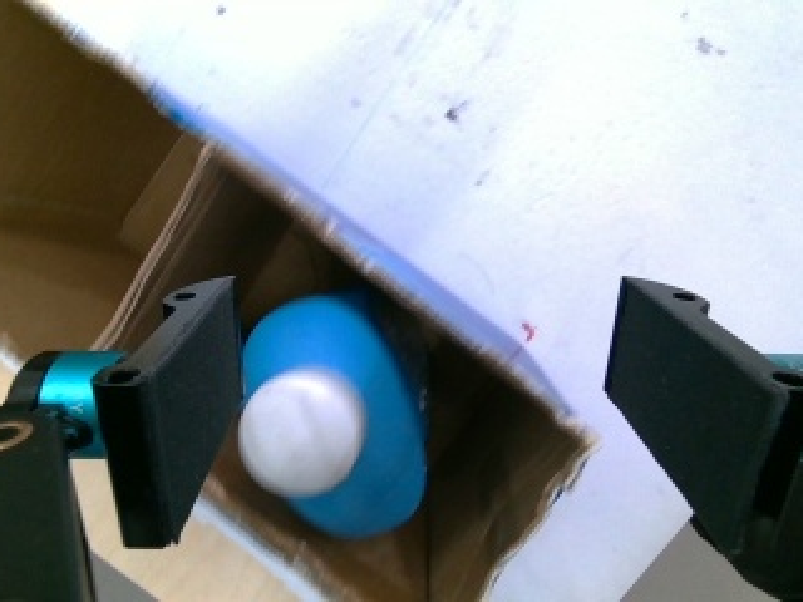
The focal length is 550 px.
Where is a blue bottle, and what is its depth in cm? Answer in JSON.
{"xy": [335, 415], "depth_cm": 14.1}
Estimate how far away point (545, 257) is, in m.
0.322
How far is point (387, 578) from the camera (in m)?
0.209
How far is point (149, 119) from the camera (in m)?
0.303
